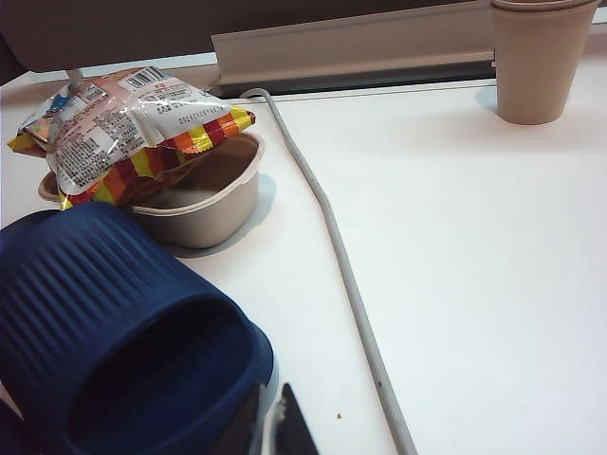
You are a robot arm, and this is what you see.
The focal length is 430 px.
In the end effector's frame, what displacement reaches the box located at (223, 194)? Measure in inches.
Using the gripper's own axes, the move from the fingertips to the box located at (223, 194) is 2.1 in to the left, 2.0 in down and 7.7 in forward.
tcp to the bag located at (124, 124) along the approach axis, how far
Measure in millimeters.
205 mm ahead.
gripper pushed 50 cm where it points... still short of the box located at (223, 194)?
No
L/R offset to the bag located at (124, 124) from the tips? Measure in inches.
4.4 in to the left to line up with the bag located at (124, 124).
